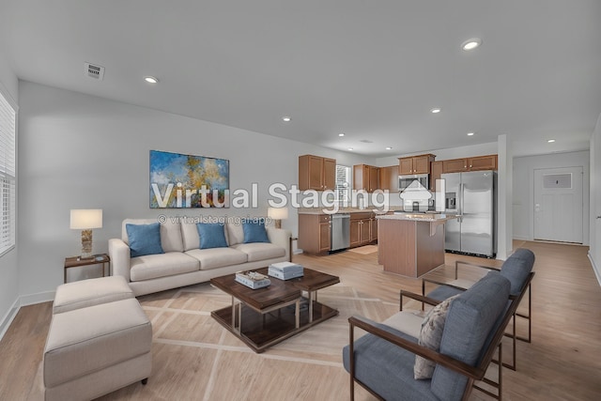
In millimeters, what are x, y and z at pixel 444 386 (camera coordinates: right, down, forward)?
(596, 769, 1078)

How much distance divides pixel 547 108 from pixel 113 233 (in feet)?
20.7

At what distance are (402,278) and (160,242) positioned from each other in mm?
3525

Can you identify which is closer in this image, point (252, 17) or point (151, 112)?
point (252, 17)

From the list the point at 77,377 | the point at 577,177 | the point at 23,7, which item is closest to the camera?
the point at 77,377

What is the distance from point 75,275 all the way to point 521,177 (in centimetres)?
1043

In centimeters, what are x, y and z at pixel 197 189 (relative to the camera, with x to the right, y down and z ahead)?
(-170, -19, 431)

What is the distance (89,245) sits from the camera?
311 centimetres

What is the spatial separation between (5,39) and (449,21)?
3.58 meters

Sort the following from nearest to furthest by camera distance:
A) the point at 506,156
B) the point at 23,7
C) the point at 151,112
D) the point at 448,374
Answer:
the point at 448,374 → the point at 23,7 → the point at 151,112 → the point at 506,156

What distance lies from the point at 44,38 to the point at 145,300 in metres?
2.72

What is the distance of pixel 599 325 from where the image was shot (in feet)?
8.29

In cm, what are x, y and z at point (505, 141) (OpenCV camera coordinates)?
(403, -116, 512)

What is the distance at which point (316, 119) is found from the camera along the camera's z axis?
427 centimetres

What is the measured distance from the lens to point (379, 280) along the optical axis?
3885mm

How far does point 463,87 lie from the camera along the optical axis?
3047mm

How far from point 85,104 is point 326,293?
154 inches

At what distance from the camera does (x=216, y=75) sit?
2775 millimetres

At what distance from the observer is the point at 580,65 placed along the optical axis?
253cm

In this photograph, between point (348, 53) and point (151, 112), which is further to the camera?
point (151, 112)

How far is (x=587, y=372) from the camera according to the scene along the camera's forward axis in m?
1.86

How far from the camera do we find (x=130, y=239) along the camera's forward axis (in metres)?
3.28

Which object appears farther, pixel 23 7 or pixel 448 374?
pixel 23 7
